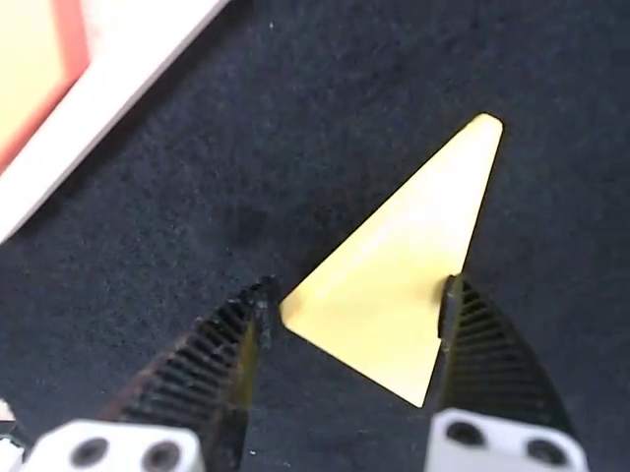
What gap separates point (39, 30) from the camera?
0.302 feet

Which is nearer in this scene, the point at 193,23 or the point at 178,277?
the point at 193,23

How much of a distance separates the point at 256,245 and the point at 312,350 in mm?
45

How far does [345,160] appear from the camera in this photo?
0.11 meters

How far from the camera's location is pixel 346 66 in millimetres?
101

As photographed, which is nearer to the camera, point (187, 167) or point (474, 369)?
point (474, 369)

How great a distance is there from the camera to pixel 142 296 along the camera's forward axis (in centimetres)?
14.4

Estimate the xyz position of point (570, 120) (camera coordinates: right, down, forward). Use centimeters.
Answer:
(5.9, -2.5, 10.2)

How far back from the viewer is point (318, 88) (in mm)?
104

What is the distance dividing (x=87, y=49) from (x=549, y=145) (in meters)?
0.11

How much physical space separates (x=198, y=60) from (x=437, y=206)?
0.07m

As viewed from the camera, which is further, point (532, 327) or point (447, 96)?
point (532, 327)

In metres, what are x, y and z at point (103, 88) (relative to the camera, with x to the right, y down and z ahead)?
(-0.046, -0.031, 0.100)

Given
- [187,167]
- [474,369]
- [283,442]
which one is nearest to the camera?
[474,369]

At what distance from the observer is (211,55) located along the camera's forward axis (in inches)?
4.03

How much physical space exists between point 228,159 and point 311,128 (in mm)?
23

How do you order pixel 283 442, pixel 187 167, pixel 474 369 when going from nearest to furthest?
pixel 474 369 < pixel 187 167 < pixel 283 442

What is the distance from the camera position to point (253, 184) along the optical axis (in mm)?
119

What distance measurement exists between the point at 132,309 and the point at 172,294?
0.02m

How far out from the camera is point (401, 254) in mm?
118

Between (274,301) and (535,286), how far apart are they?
0.244 ft

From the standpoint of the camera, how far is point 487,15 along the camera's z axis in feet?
0.30

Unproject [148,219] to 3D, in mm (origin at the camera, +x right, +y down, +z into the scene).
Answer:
(-46, -3, 128)
